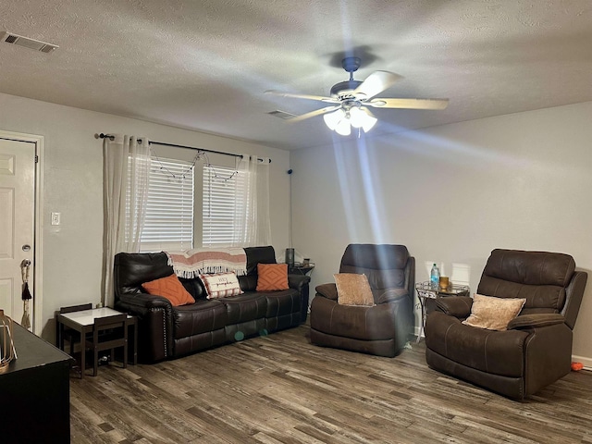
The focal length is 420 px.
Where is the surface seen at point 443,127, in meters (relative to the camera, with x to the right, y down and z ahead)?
(1.73, -1.11, 4.88)

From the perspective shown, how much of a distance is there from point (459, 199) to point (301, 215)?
2451 mm

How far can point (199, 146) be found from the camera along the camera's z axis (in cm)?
535

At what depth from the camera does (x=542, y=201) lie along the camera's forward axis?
4.18 meters

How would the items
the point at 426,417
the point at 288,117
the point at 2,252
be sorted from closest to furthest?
the point at 426,417 < the point at 2,252 < the point at 288,117

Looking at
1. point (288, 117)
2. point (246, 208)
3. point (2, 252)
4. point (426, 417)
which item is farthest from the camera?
point (246, 208)

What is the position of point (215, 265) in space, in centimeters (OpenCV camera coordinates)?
(-98, 52, 506)

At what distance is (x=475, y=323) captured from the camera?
12.0 ft

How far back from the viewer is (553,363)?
3.29 m

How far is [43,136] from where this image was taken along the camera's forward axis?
4004 millimetres

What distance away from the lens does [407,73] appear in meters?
3.22

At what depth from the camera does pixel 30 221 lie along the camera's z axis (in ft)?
12.9

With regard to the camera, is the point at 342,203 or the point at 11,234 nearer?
the point at 11,234

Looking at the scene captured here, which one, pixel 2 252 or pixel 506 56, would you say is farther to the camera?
pixel 2 252

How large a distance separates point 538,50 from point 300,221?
13.6 feet

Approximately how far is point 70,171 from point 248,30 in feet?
8.80

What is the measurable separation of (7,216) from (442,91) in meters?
4.05

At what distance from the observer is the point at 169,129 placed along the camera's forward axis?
5023mm

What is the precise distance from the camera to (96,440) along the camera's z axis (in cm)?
253

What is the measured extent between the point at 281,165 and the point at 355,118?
11.5 feet

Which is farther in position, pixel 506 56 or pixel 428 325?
pixel 428 325

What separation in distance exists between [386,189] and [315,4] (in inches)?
137

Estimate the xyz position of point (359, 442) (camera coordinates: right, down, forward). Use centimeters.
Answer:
(39, 134, 254)
